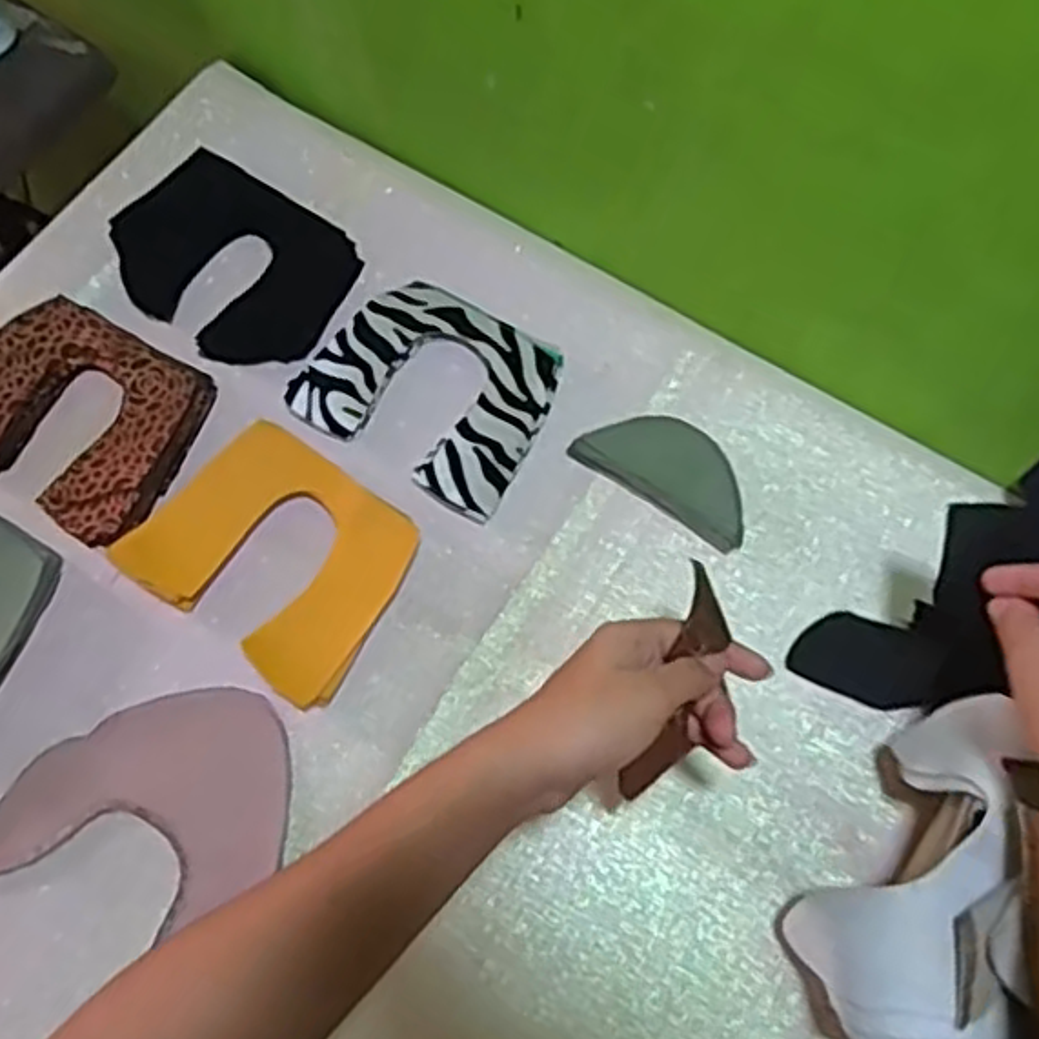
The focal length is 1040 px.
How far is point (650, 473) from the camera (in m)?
0.640
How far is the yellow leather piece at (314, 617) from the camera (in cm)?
61.5
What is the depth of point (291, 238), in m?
0.698
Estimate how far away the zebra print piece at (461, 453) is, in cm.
66.3
